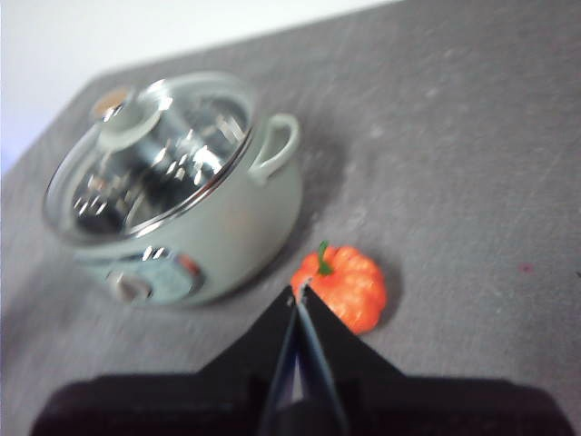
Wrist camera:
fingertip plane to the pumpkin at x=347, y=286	172 millimeters
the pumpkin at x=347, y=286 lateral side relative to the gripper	right
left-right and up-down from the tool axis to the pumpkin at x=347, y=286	right 40 millimeters; down 100 millimeters
